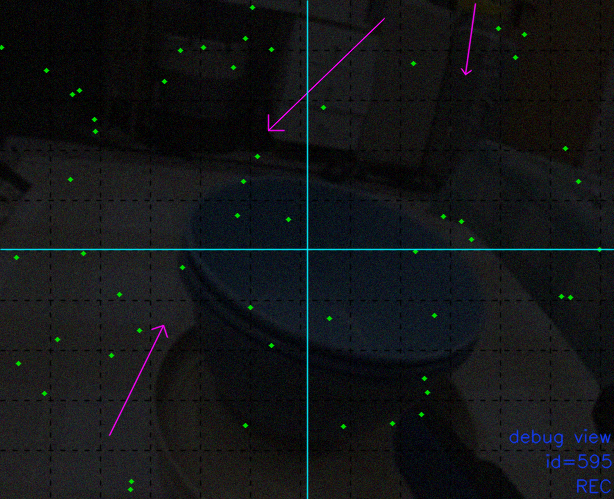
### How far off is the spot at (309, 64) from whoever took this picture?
Somewhere near 174 centimetres.

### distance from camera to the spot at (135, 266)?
42 centimetres.

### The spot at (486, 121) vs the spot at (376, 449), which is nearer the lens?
I'd say the spot at (376, 449).

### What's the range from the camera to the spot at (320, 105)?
Close to 183 centimetres.

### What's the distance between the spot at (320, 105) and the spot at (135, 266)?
About 154 centimetres.

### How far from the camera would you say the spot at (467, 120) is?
Somewhere near 197 centimetres.

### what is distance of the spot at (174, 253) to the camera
Estimated at 45 centimetres.

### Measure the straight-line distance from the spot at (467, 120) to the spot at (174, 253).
Estimated: 181 centimetres.

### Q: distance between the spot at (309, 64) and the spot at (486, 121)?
The distance is about 82 centimetres.

